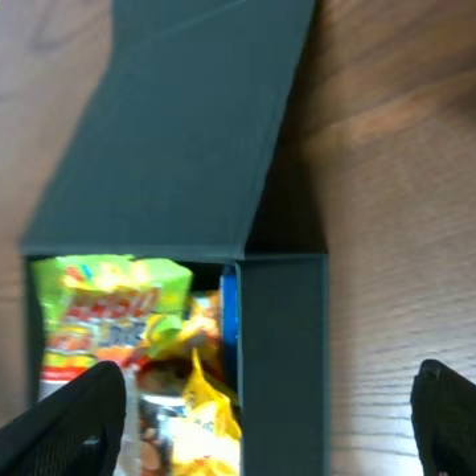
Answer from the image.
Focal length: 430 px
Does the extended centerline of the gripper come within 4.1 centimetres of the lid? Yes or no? no
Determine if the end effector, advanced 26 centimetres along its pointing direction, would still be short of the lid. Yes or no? no
